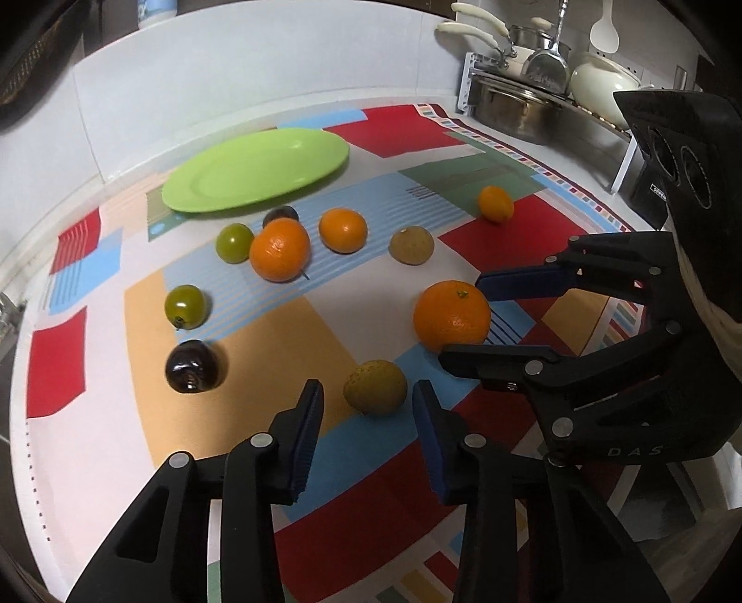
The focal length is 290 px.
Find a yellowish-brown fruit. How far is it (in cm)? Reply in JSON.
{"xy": [374, 388], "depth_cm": 11.5}
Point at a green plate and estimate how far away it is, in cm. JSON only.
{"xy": [259, 166], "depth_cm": 28.1}
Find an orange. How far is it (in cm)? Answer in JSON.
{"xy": [452, 311], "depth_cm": 13.0}
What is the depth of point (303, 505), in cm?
10.2
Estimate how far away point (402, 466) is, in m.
0.115
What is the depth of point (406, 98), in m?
0.435
